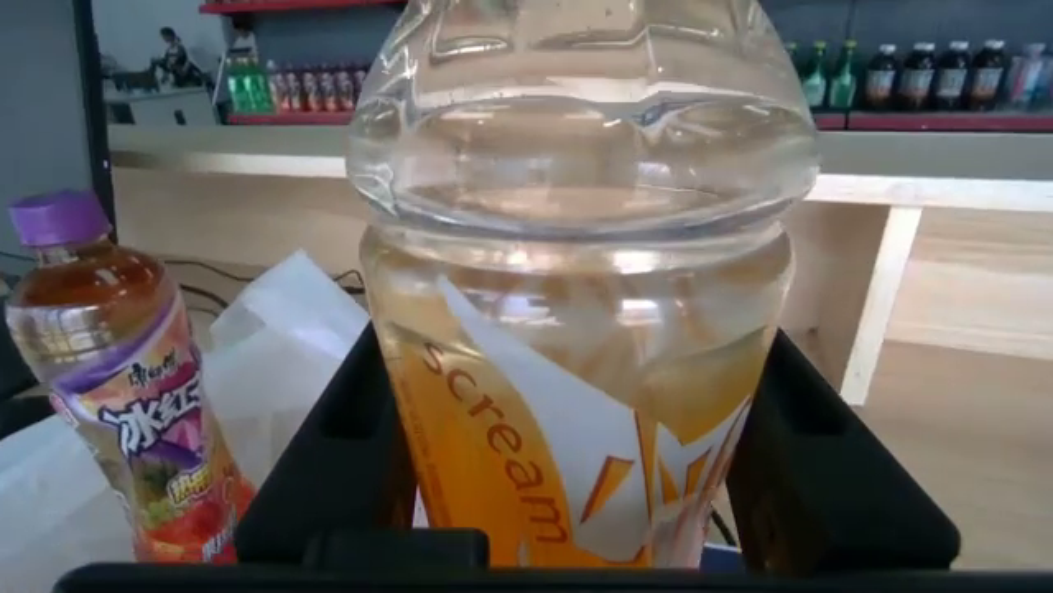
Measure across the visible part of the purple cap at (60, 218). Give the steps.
Physical size: about 2.0 cm
Edge pixels: (55, 193), (65, 243)
Size in the image = sqrt((65 - 55)^2 + (243 - 193)^2) = 51 px
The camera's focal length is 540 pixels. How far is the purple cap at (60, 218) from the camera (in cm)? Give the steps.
Depth = focal length * physical size / size in the image = 540 * 2.0 / 51 = 21.2 cm
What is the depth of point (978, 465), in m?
0.323
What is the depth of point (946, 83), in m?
1.312
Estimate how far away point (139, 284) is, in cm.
22.6
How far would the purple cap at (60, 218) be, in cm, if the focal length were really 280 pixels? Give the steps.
Depth = focal length * physical size / size in the image = 280 * 2.0 / 51 = 11.0 cm
